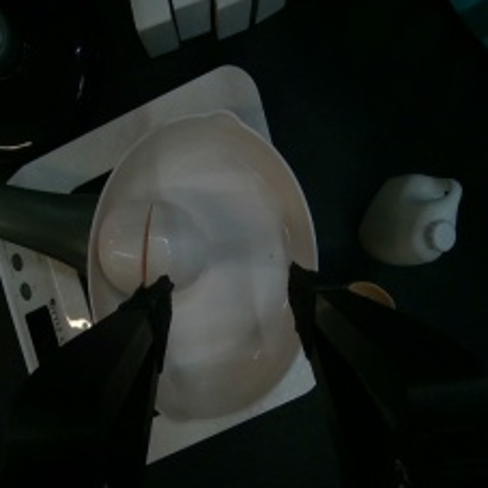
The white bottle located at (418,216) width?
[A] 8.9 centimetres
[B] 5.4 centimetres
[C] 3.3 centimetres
[B]
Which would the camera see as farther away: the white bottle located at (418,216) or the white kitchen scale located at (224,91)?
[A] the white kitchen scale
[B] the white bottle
[A]
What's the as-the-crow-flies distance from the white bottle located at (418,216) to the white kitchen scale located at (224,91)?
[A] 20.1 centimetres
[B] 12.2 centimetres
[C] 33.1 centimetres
[B]
